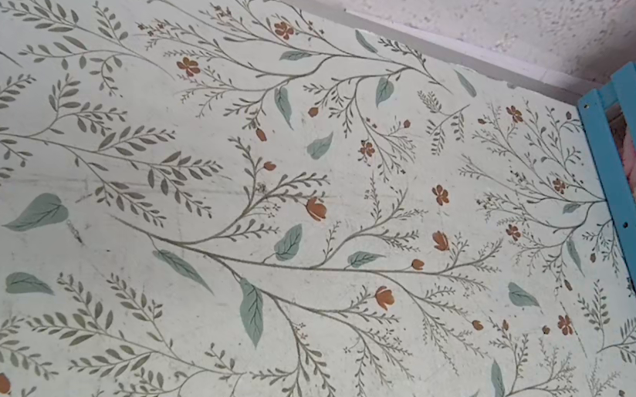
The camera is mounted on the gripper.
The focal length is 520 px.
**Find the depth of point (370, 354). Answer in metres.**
I'd say 0.337 metres.

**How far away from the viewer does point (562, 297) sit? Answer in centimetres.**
Roughly 43.8 centimetres from the viewpoint.

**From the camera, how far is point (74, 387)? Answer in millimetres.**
Roughly 255 millimetres from the viewpoint.

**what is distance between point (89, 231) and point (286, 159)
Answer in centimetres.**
Close to 14.5 centimetres.

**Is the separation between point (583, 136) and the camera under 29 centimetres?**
No

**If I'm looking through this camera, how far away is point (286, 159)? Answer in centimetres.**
The camera is 38.0 centimetres from point (286, 159).

